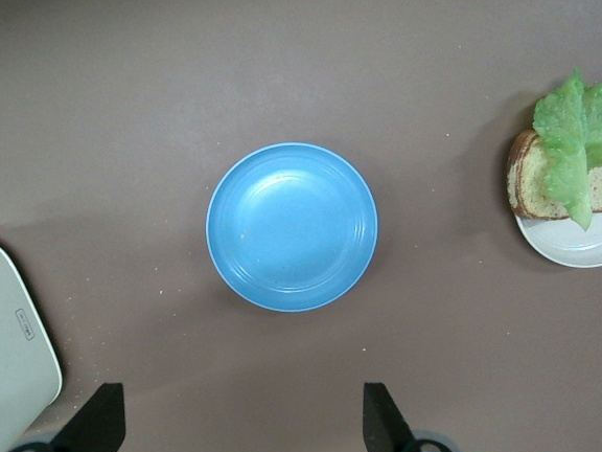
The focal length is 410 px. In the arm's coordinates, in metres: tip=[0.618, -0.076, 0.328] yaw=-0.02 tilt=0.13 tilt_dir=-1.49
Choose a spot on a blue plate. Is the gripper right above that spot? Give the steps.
Blue plate: pixel (294, 223)
Spot straight below the gripper: (258, 230)
Offset right in the image ≈ 0.043 m
Offset up in the image ≈ 0.008 m
Image right, in the arm's axes = (cos(yaw), sin(yaw)) = (cos(-0.02), sin(-0.02)) = (1.000, -0.020)
Image up, in the arm's axes = (-sin(yaw), cos(yaw)) = (0.020, 1.000)
Move = offset right × image right + offset up × image up = 0.043 × (1.000, -0.020) + 0.008 × (0.020, 1.000) = (0.043, 0.007) m
Goal = tip + move = (0.618, -0.076) + (0.043, 0.007) = (0.661, -0.069) m
Distance to move = √(0.043² + 0.007²) = 0.044 m
Lined up (within 0.02 m)? 0.044 ≥ 0.02, so no
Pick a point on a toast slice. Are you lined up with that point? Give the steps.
Toast slice: pixel (529, 160)
Spot straight below the gripper: (258, 230)
Offset right in the image ≈ 0.295 m
Offset up in the image ≈ 0.079 m
Image right, in the arm's axes = (cos(yaw), sin(yaw)) = (cos(-0.02), sin(-0.02)) = (1.000, -0.020)
Image up, in the arm's axes = (-sin(yaw), cos(yaw)) = (0.020, 1.000)
Move = offset right × image right + offset up × image up = 0.295 × (1.000, -0.020) + 0.079 × (0.020, 1.000) = (0.297, 0.073) m
Goal = tip + move = (0.618, -0.076) + (0.297, 0.073) = (0.915, -0.003) m
Distance to move = √(0.297² + 0.073²) = 0.306 m
Lined up (within 0.02 m)? 0.306 ≥ 0.02, so no
